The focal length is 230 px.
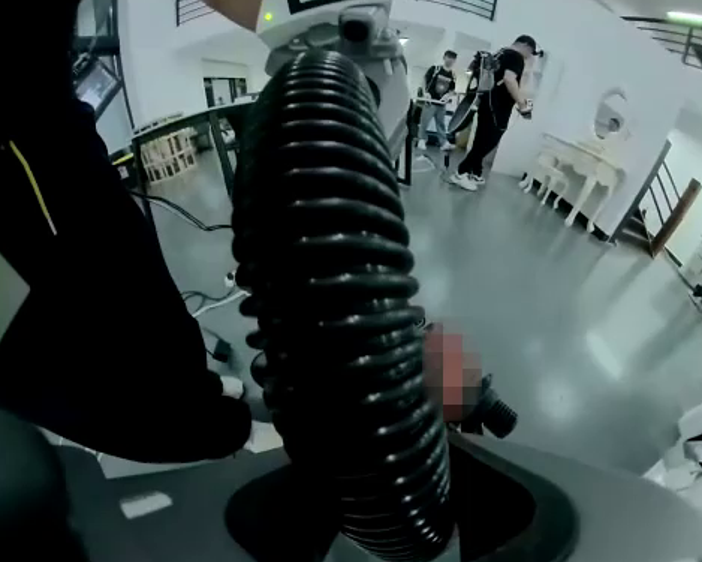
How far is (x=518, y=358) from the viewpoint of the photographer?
2.295ft

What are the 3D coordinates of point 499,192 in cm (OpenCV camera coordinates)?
(153.1, -101.8, 208.7)

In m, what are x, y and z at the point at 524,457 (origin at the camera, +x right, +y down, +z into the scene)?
(0.053, 0.055, 0.044)

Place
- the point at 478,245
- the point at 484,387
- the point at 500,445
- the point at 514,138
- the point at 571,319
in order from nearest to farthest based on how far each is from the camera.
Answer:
1. the point at 500,445
2. the point at 484,387
3. the point at 571,319
4. the point at 478,245
5. the point at 514,138

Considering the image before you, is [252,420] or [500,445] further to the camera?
[252,420]

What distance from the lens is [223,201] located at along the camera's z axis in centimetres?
186.6

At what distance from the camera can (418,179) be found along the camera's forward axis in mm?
2214

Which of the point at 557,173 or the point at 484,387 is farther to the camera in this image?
the point at 557,173

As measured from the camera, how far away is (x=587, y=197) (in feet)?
4.640

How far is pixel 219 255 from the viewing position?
1.295 meters

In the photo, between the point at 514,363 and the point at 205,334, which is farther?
the point at 205,334

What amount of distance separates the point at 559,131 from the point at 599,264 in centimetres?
174.3

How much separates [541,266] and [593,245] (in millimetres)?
1125

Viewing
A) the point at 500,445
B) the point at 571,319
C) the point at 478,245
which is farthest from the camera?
the point at 478,245

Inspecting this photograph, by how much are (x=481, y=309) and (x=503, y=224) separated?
1079 millimetres

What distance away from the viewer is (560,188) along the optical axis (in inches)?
76.30

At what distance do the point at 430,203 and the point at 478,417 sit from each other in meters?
1.772

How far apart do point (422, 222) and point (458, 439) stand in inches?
62.14

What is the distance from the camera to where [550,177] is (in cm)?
193.2

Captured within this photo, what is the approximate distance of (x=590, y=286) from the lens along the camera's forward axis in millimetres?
1010

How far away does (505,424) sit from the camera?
239 millimetres

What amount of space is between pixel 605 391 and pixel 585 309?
0.549 meters

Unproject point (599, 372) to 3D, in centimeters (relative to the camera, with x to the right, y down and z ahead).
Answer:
(109.1, 36.8, 58.0)
